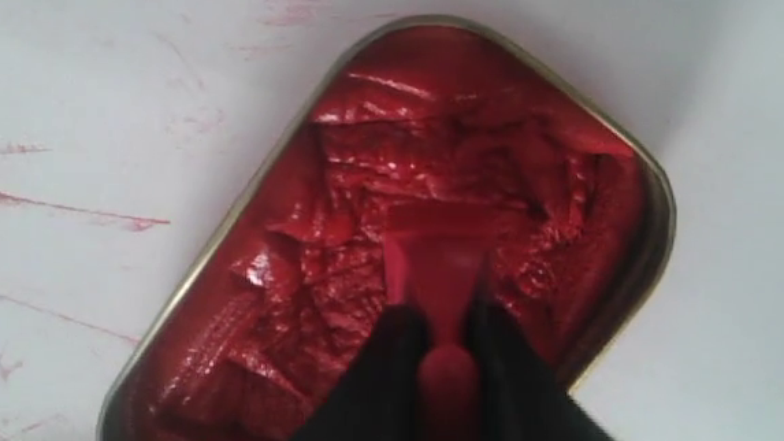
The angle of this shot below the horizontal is 74 degrees.
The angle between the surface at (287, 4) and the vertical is 89 degrees.
